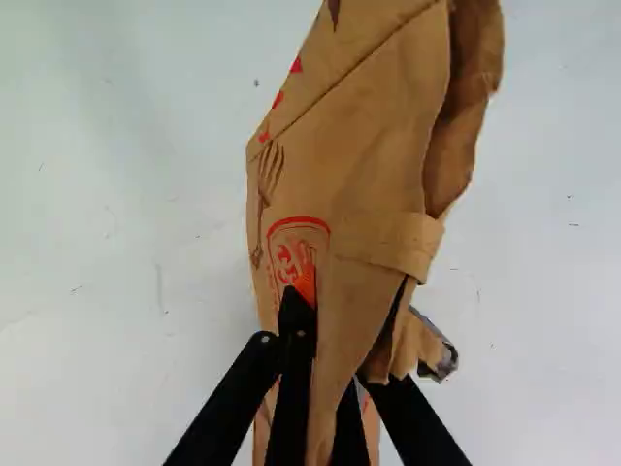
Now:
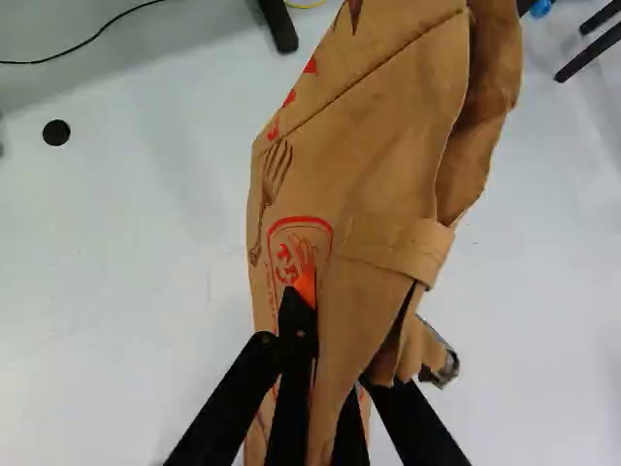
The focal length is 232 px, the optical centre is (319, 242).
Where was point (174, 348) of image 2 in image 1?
[106, 385]
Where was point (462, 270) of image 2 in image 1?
[555, 267]
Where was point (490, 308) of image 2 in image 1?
[584, 322]
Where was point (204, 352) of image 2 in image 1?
[155, 393]
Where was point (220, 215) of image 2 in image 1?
[175, 168]
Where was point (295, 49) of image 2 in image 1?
out of view
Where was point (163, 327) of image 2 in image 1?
[87, 353]
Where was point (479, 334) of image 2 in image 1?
[566, 359]
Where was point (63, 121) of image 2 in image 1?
out of view
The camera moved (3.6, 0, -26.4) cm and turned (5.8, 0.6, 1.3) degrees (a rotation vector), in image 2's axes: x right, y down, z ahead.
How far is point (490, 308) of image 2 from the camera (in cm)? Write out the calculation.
In image 1: (584, 322)
Lens distortion: too large to triangulate
Estimated depth ≈ 75.0 cm
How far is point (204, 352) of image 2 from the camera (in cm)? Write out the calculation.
In image 1: (155, 393)
Lens distortion: small
Corrected for the turn = (155, 393) rotated by (-5.8, -0.6, -1.3) degrees = (142, 435)
Shift in y = 435 - 352 = 83 px
Pixels from centre = 435 - 242 = 193 px
Depth = (focal length * move down - pixels from centre * move ahead) / shift = (232 * 0 - 193 * (-26.4)) / 83 = (0 - (-5095.2)) / 83 = 5095.2 / 83 = 61.4 cm
